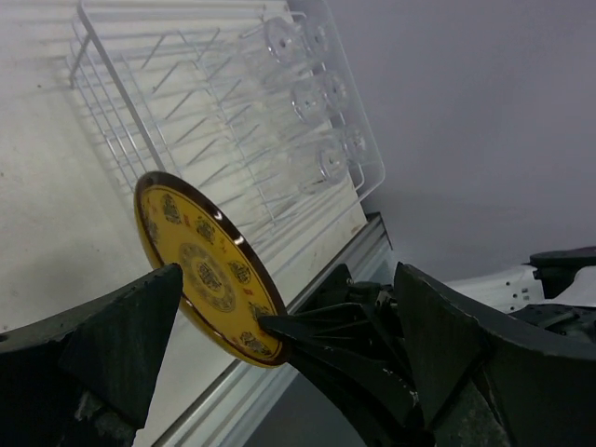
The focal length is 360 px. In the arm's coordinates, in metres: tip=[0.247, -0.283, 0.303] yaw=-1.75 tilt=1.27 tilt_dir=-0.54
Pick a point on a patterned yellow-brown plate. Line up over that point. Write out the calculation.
Patterned yellow-brown plate: pixel (184, 230)
Where the gripper would land: (53, 305)
Gap right in the picture ≈ 0.025 m
Gap up in the picture ≈ 0.048 m
Picture right, in the arm's axes = (cos(yaw), sin(yaw)) = (cos(-1.75), sin(-1.75)) = (-0.178, -0.984)
Picture up, in the arm's axes = (-sin(yaw), cos(yaw)) = (0.984, -0.178)
Move = gap right × picture right + gap up × picture up = 0.025 × (-0.178, -0.984) + 0.048 × (0.984, -0.178) = (0.043, -0.033) m
Target = tip + move = (0.247, -0.283) + (0.043, -0.033) = (0.290, -0.316) m
Distance to move = √(0.043² + (-0.033)²) = 0.054 m
Lined up already (within 0.02 m)? 0.054 ≥ 0.02, so no
